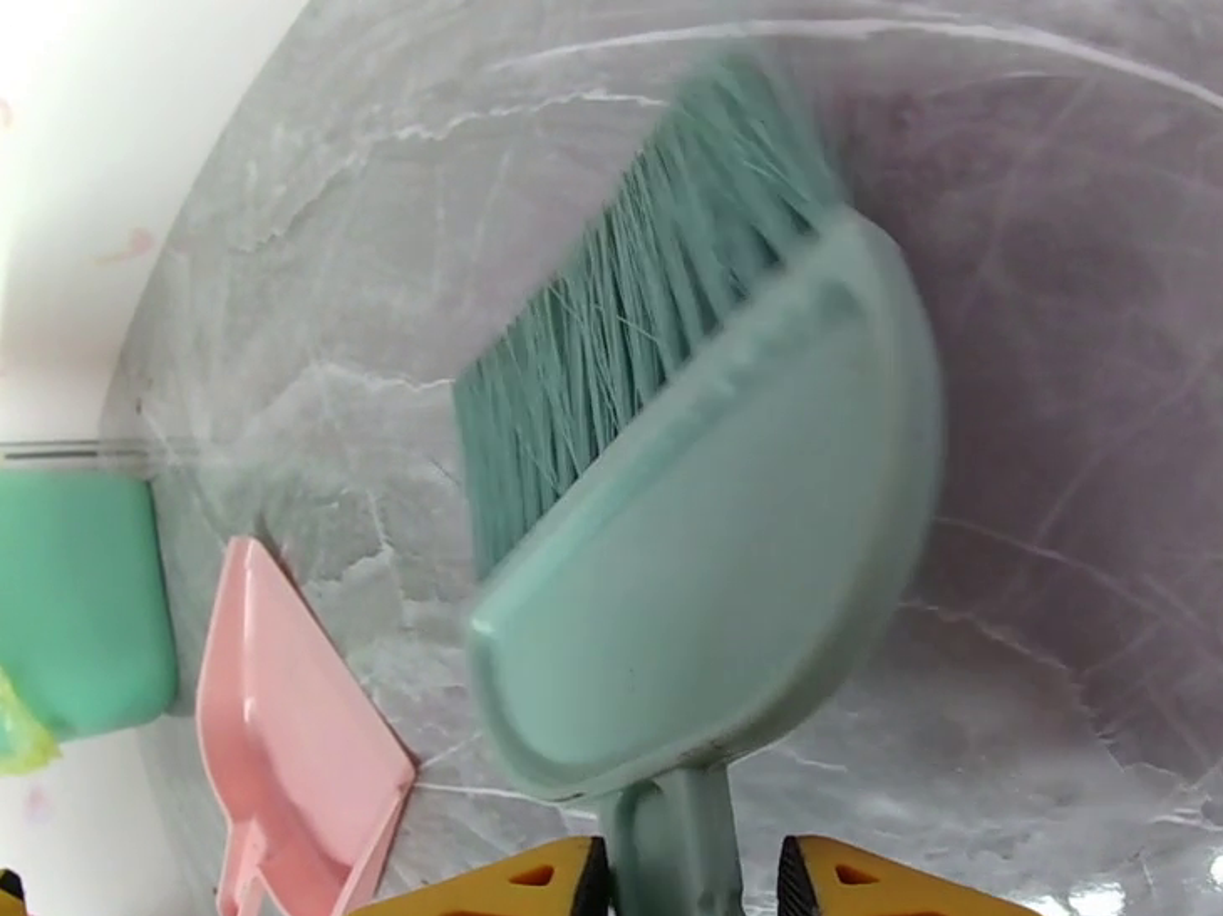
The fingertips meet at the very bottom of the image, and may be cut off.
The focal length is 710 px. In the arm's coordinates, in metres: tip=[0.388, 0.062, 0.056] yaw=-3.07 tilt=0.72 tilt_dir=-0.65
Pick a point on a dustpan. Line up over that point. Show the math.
Dustpan: pixel (309, 772)
Spot straight below the gripper: (703, 863)
Error right in the image ≈ -0.226 m
Error up in the image ≈ -0.066 m, ignoring height (the point only appears above the landing spot because of the viewpoint)
Image right, in the arm's axes = (cos(yaw), sin(yaw)) = (cos(-3.07), sin(-3.07)) = (-0.997, -0.072)
Image up, in the arm's axes = (-sin(yaw), cos(yaw)) = (0.072, -0.997)
Move = error right * image right + error up * image up = -0.226 * (-0.997, -0.072) + (-0.066) * (0.072, -0.997) = (0.221, 0.082) m
Target = tip + move = (0.388, 0.062) + (0.221, 0.082) = (0.609, 0.144) m
Length of the move = sqrt(0.221^2 + 0.082^2) = 0.236 m
Already lined up (within 0.02 m)? 0.236 >= 0.02, so no
